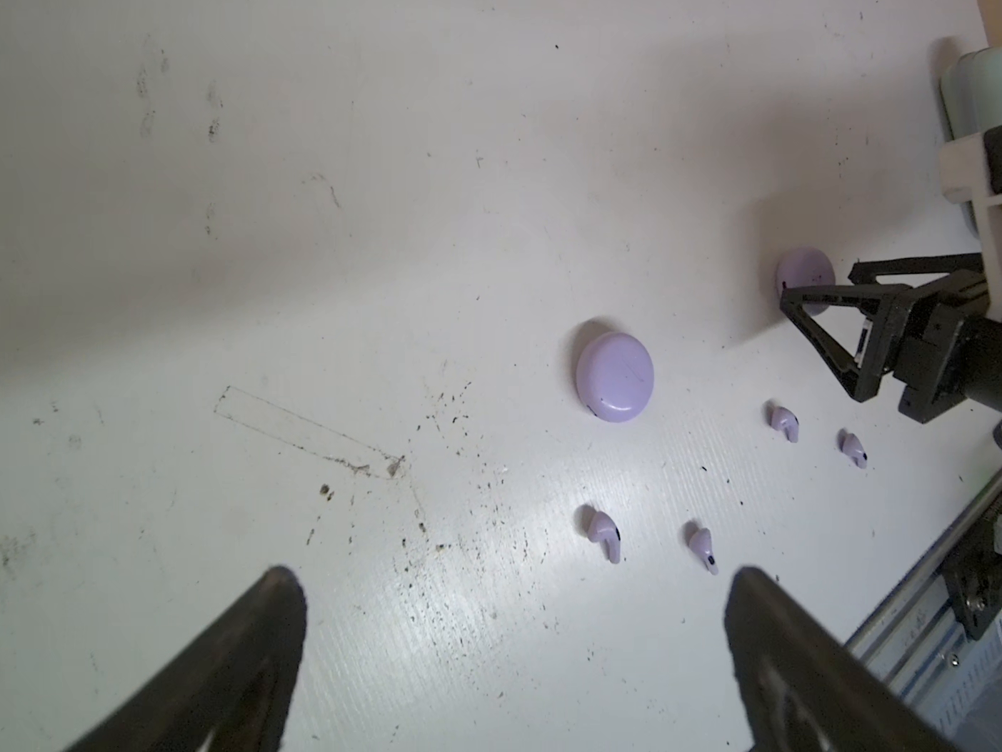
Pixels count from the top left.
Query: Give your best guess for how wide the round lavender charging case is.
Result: Around 50 mm, I'd say.
